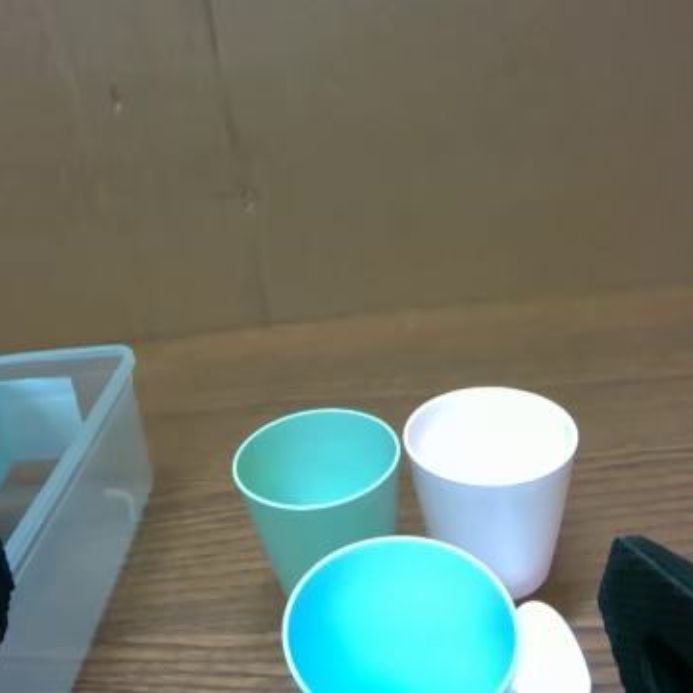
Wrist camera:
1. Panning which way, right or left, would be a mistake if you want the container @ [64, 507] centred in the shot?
right
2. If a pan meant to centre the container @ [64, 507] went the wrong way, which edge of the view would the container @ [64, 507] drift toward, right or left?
left
